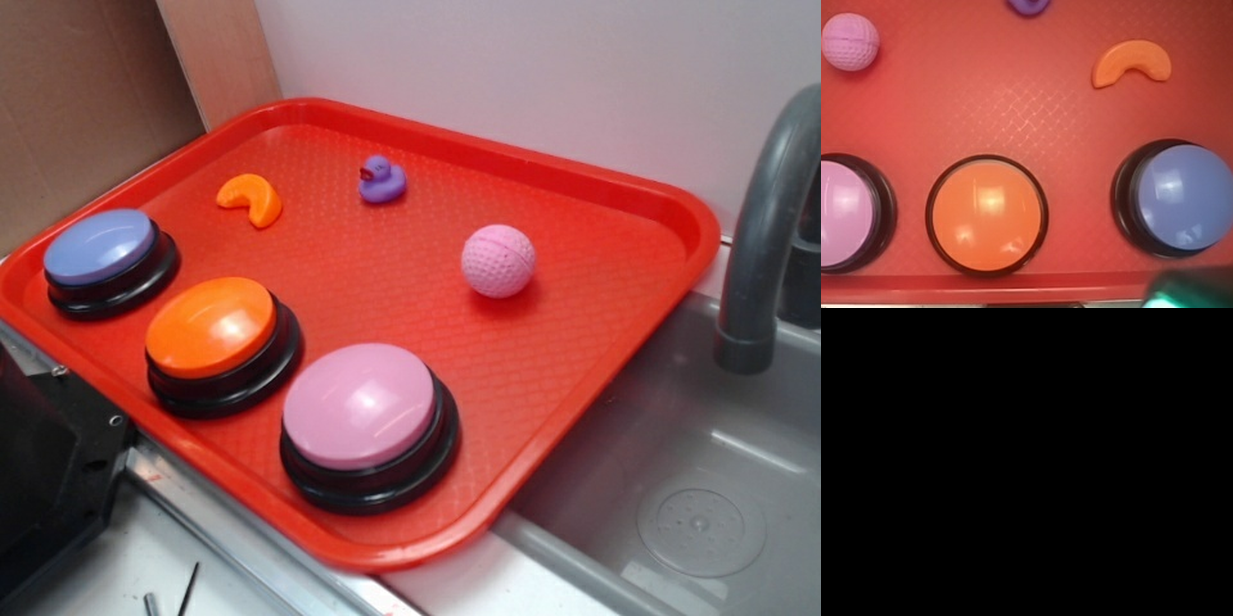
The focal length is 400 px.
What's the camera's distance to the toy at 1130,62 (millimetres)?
313 mm from the camera.

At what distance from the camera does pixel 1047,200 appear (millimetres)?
Its depth is about 300 mm.

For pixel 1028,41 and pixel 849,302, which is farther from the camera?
The more distant is pixel 1028,41.

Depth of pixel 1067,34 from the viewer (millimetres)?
Its depth is about 325 mm.

